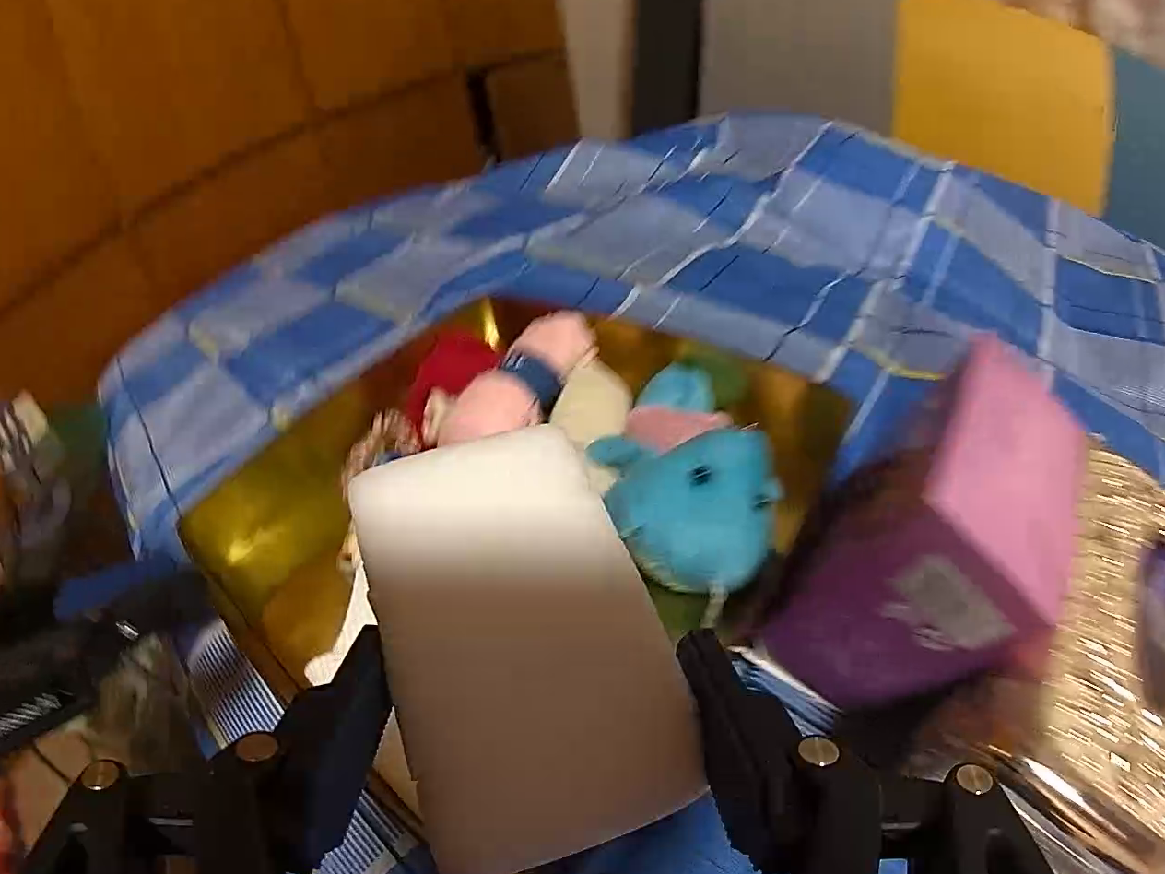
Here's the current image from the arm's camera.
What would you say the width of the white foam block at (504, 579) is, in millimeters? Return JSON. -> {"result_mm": 55}
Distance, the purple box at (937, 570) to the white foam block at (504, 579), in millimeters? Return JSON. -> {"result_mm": 114}
